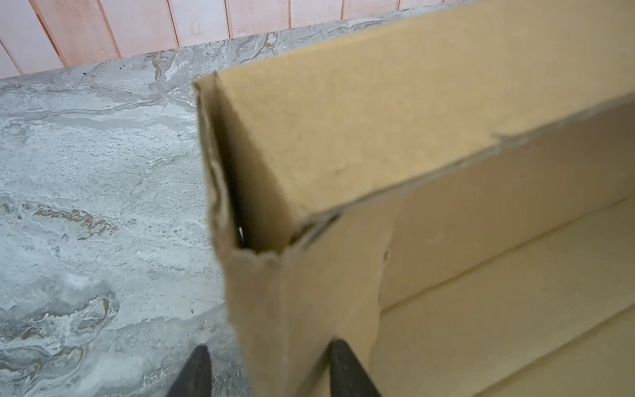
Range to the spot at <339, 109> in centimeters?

7.1 centimeters.

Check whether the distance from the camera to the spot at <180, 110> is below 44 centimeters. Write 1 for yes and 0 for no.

1

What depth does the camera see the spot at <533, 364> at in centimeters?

19.5 centimeters.

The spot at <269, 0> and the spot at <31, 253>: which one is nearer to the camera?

The spot at <31, 253>.

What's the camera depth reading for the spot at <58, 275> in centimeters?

19.9 centimeters.

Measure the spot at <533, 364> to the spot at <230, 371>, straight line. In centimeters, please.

16.0 centimeters.

